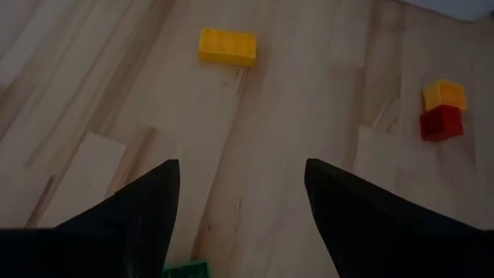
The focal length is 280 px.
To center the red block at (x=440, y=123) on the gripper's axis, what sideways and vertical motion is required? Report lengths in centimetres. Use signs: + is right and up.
(22.7, -4.5)
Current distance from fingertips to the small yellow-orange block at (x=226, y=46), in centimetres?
22.5
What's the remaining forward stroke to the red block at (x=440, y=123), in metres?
0.185
